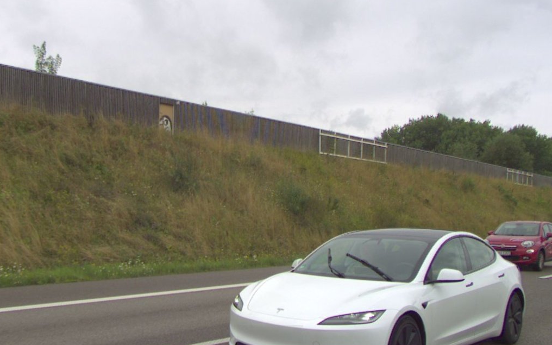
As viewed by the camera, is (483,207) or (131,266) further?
(483,207)

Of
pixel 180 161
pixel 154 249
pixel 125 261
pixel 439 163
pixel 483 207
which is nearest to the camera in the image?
pixel 125 261

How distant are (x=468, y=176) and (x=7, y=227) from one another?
1929 inches

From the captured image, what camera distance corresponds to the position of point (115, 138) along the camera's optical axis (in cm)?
2542

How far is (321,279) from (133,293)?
5537mm

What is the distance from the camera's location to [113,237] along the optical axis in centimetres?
1827

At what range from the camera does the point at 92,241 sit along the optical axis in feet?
56.5

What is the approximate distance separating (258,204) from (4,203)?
12959mm

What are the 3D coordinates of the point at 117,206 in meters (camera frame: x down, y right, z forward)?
(1.19, -6.01, 19.90)

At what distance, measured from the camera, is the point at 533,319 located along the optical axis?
898 centimetres

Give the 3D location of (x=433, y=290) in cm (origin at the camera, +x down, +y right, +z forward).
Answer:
(114, 153, 566)

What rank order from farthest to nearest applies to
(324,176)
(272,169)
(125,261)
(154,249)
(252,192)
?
(324,176) → (272,169) → (252,192) → (154,249) → (125,261)

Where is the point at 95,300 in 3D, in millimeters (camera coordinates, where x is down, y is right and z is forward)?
(2212, -3212, 9201)

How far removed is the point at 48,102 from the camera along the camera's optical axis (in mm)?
25557

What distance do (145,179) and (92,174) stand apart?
283cm

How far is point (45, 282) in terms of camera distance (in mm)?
11934

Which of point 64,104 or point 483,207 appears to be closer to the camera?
point 64,104

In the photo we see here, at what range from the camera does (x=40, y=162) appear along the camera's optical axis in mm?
20391

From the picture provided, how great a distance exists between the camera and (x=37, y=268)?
1222 cm

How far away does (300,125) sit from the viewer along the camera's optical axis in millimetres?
41641

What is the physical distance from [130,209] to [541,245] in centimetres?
1403

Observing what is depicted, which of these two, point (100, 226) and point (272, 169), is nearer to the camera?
point (100, 226)

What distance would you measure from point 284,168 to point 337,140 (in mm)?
11321
